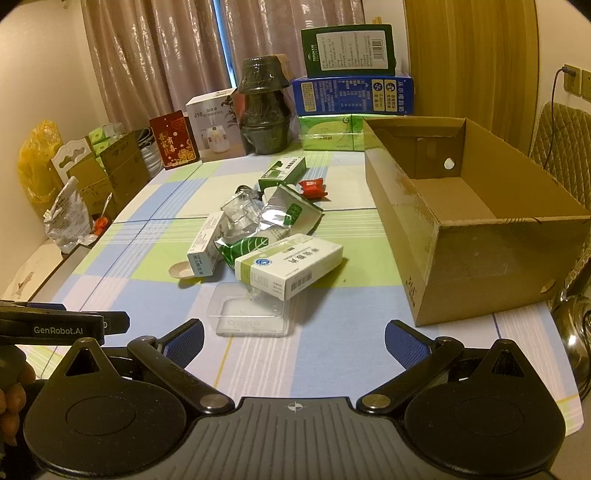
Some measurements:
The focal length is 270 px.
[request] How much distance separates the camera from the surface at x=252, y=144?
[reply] 66.1 centimeters.
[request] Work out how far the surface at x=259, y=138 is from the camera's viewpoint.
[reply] 64.1 centimeters.
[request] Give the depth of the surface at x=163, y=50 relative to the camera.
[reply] 120.6 centimeters.
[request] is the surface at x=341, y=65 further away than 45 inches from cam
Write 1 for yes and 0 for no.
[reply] 0
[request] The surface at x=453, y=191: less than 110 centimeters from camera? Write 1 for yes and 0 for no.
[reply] 1
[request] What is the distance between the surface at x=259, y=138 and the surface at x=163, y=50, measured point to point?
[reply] 132.9 centimeters.
